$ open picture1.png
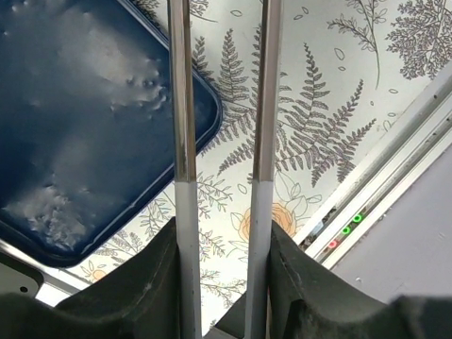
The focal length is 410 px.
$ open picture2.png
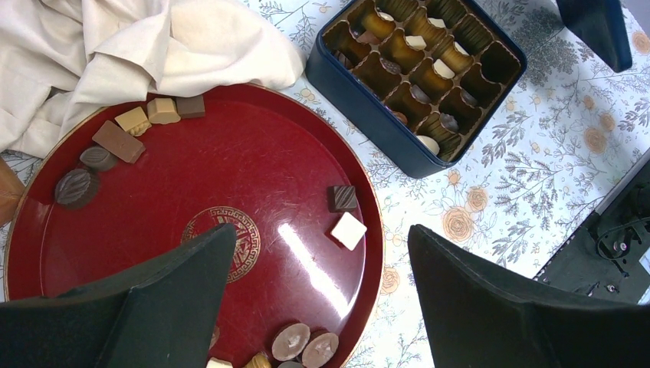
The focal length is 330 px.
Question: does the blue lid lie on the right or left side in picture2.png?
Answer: Right.

